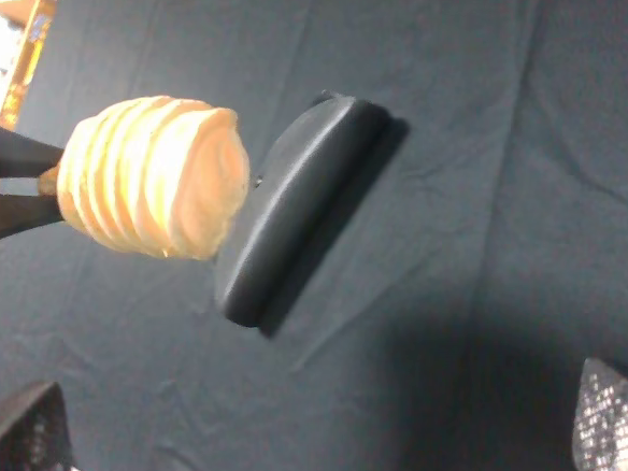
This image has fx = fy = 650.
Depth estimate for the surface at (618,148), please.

I'd estimate 14.2in.

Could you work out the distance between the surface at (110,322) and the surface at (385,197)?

Close to 11.0in.

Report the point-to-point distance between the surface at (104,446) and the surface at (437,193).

My estimate is 13.1in.

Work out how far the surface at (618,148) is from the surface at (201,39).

Around 15.1in.

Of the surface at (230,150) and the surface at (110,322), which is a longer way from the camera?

The surface at (110,322) sits farther back.

